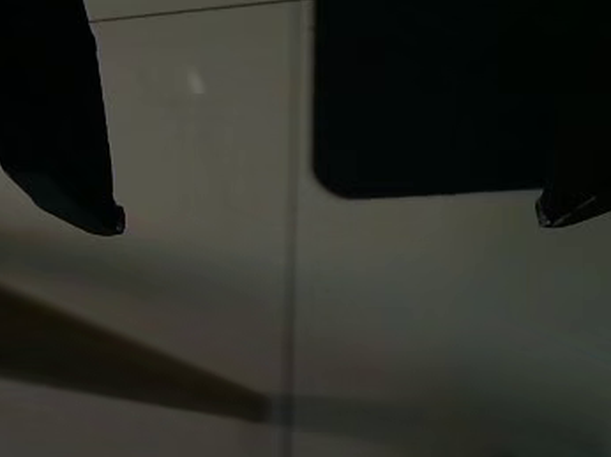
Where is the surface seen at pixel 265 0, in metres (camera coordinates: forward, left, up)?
(0.829, 0.047, 0.257)

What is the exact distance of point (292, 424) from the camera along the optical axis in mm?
620

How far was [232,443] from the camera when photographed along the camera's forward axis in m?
0.618

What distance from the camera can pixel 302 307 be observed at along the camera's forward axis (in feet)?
2.185

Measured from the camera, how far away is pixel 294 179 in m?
0.725

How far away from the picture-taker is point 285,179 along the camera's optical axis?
72.6 cm

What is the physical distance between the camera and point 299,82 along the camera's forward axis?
766 millimetres

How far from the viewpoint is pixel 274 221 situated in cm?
70.6

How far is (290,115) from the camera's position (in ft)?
2.464

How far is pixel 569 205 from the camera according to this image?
115 millimetres

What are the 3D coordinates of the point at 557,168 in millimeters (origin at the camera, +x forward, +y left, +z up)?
(117, -40, 9)
